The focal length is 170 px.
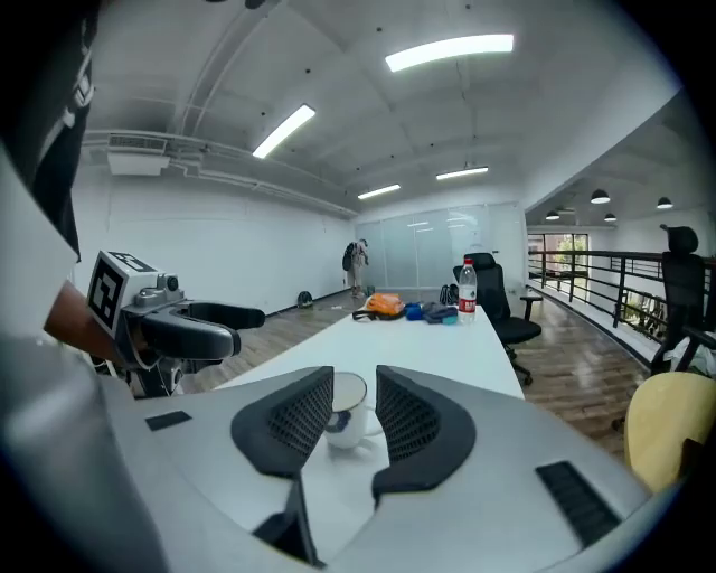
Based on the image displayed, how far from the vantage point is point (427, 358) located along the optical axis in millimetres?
435

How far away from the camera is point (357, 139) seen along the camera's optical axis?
9.936 feet

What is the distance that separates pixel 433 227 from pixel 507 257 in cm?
226.6

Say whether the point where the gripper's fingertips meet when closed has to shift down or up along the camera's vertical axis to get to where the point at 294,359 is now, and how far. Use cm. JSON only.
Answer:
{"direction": "down", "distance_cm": 17.9}

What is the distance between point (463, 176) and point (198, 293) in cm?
694.5

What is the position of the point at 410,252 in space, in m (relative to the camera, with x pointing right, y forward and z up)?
(1.666, 5.077, 0.990)

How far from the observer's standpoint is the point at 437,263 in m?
4.701

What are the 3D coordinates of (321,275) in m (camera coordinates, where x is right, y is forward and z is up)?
(-1.035, 4.965, 0.247)

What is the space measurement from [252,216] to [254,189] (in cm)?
59.9

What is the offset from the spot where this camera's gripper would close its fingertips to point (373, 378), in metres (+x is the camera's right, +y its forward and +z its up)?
(0.048, 0.279, -0.181)

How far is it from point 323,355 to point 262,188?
3.768 m

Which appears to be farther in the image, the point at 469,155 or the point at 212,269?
the point at 469,155

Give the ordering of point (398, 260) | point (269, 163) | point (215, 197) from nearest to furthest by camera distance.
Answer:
point (215, 197) → point (269, 163) → point (398, 260)

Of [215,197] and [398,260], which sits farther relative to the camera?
[398,260]

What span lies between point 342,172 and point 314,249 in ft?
8.005

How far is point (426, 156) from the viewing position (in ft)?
11.265

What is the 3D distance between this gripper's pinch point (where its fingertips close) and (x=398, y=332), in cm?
55.3

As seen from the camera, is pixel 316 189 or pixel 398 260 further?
pixel 398 260

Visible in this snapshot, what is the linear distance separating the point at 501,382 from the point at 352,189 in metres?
5.997

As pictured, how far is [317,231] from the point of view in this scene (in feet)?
15.778

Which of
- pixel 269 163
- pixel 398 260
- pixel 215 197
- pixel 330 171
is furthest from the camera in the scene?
pixel 398 260

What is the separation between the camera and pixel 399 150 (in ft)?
11.449

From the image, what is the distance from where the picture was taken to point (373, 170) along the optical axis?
13.813ft

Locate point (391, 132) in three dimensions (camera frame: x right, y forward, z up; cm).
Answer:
(73.3, 284.1, 321.2)

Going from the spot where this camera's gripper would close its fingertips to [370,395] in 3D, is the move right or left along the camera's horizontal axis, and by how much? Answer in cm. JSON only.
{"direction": "right", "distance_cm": 3.9}

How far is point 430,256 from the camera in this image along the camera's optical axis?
4786 millimetres

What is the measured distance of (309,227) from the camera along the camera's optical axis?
4.567m
